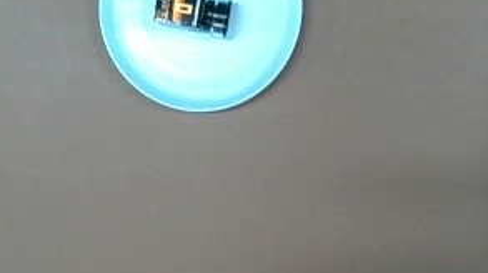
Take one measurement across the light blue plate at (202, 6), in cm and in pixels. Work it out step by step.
Real size ≈ 18.5 cm
Edge pixels: (99, 6), (302, 6)
Size in the image = 302 − 99 = 203 px
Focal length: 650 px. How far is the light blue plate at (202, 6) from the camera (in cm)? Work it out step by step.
Depth = focal length × real size ÷ size in the image = 650 × 18.5 ÷ 203 = 59.2 cm
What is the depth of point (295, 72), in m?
0.608
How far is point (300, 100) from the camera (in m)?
0.612
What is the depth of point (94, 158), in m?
0.628
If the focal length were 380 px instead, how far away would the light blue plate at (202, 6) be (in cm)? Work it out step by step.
Depth = focal length × real size ÷ size in the image = 380 × 18.5 ÷ 203 = 34.6 cm
